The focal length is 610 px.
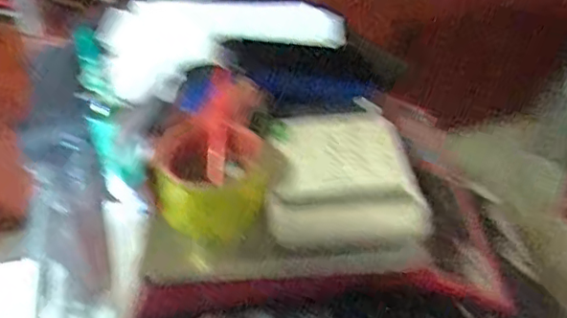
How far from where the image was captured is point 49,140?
2.230 ft

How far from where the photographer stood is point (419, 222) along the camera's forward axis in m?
0.474

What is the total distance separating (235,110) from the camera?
1.747ft

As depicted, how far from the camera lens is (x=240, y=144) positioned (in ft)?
1.699

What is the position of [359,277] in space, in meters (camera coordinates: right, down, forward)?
(0.061, 0.095, 0.484)

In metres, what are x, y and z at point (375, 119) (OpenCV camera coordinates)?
(0.091, -0.039, 0.597)

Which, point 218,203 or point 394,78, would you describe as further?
point 394,78

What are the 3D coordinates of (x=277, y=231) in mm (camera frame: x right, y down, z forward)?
(-5, 58, 488)

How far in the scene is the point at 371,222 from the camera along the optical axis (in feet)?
1.587

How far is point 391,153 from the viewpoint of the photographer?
1.771 ft

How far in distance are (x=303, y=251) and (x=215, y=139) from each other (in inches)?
5.09

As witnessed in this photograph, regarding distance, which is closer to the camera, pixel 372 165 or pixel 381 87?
pixel 372 165

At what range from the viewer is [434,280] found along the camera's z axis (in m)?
0.501

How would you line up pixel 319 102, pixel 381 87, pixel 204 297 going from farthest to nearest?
pixel 381 87 → pixel 319 102 → pixel 204 297

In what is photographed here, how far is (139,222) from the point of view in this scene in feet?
2.099

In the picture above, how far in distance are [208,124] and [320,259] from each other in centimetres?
15.9

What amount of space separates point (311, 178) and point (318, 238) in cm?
5.9

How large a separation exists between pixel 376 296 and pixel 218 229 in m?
0.142

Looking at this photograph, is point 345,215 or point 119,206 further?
point 119,206

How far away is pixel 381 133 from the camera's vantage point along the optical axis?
1.863 feet

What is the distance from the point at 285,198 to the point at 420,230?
0.111 meters

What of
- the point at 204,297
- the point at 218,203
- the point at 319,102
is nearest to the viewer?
the point at 218,203

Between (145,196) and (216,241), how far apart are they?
0.587 ft
